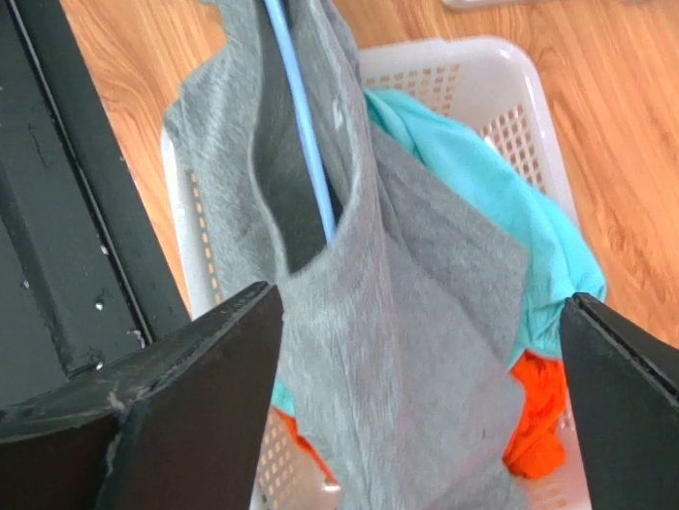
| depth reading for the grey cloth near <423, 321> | 37 centimetres |
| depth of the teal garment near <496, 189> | 43 centimetres |
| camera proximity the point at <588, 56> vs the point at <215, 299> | The point at <215, 299> |
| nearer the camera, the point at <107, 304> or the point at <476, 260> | The point at <476, 260> |
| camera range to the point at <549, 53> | 54 centimetres |
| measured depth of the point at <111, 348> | 52 centimetres |
